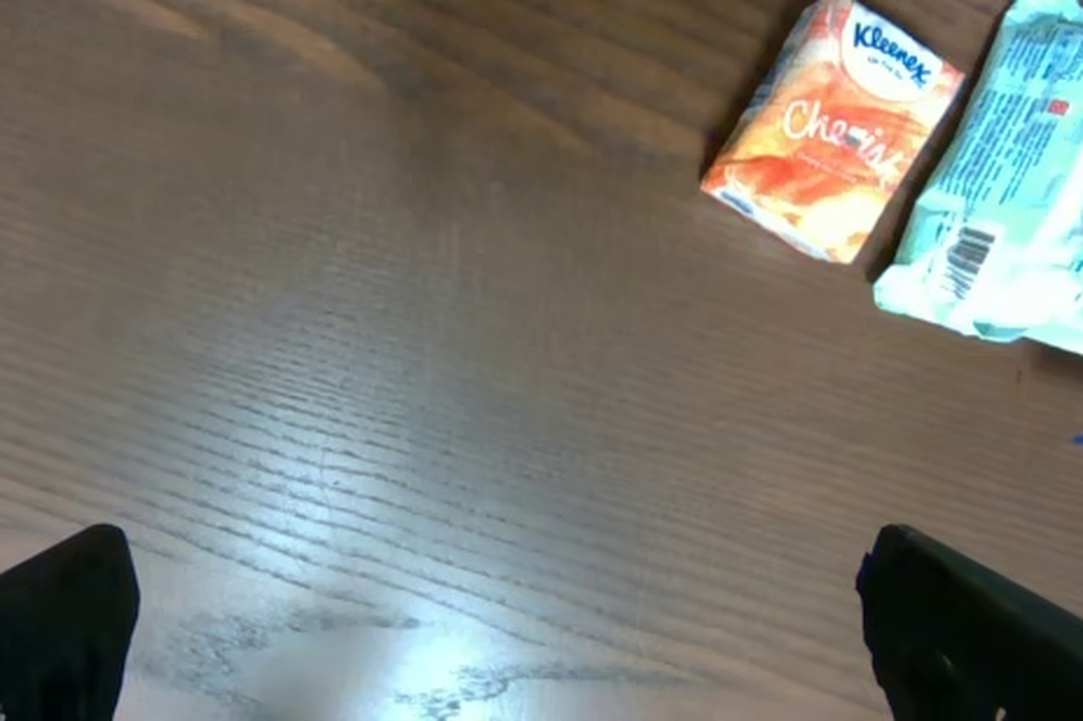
Tell me the width of the orange Kleenex pack in the real world. Give it in metres. Leave out the unit.
=> 0.053
How far does the orange Kleenex pack extend at its longest? Give it in metres. Leave out the unit.
=> 0.074
Work out how far the green packet at column 1025, row 239 is from the camera's viewpoint. Give it in metres. Leave out the unit.
=> 0.239
What distance is the orange Kleenex pack from the camera at? Give it in metres. Leave out the unit.
=> 0.239
